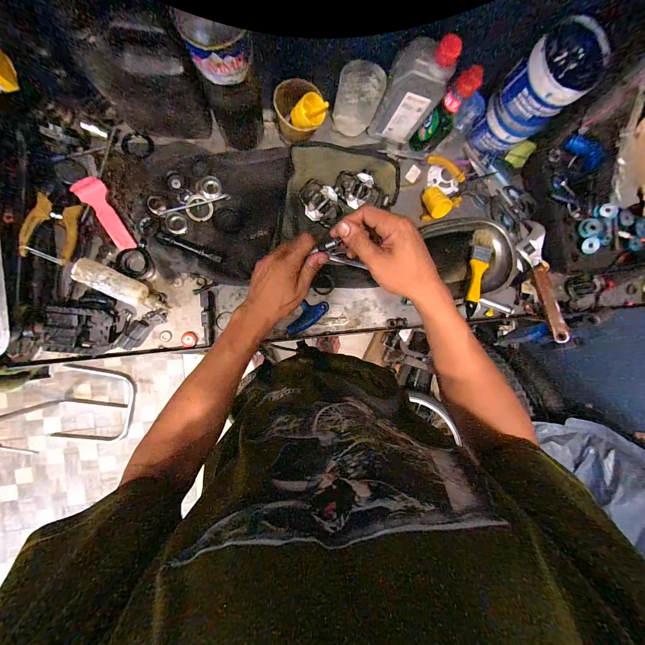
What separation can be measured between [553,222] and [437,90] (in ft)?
1.158

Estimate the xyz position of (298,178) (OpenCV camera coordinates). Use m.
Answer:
(-0.042, -0.255, 0.506)

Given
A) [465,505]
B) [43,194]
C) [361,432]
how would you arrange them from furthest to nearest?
[43,194] > [361,432] > [465,505]

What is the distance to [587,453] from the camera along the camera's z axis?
33.58 inches

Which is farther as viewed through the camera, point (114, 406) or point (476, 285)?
point (114, 406)

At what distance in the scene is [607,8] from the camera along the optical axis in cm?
38.4

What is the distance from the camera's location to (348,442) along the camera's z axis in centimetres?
27.7

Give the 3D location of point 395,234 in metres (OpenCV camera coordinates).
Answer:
(0.079, -0.095, 0.308)

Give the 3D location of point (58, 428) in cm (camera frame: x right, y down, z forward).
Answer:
(-116.2, 46.7, 125.4)

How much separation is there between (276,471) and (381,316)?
0.357 meters

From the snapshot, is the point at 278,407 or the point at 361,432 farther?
the point at 278,407

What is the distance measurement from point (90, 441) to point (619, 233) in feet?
6.351

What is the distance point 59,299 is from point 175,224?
218mm

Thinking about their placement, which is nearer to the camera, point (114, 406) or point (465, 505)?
point (465, 505)

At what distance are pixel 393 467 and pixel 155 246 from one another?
0.486m

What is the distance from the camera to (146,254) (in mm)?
480

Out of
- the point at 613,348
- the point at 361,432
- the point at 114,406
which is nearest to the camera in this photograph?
the point at 361,432

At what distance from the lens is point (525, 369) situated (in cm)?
98.1

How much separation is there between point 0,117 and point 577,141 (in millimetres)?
926

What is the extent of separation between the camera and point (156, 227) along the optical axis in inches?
19.14

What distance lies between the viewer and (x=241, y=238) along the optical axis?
50.8cm

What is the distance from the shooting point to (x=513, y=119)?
1.518ft

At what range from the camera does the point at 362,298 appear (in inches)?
21.49
